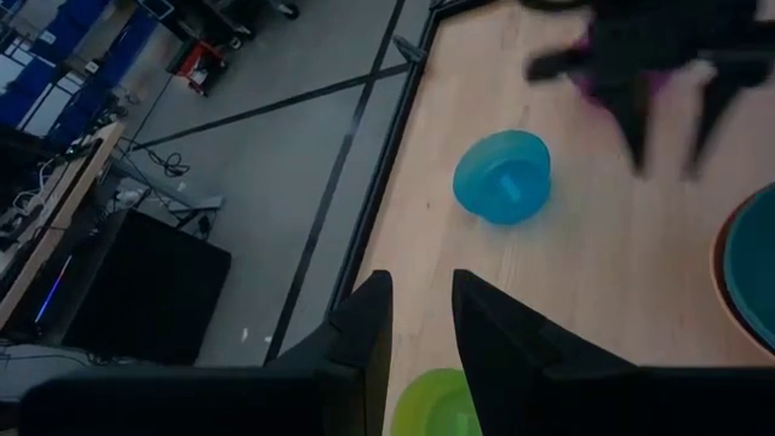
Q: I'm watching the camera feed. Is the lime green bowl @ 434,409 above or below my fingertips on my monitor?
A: Below.
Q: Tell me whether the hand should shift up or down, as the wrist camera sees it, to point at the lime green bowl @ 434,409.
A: Down.
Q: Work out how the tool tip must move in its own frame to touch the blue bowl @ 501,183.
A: 130 millimeters to the right, then 69 millimeters down, then 391 millimeters forward.
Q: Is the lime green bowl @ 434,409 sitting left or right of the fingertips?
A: Right.
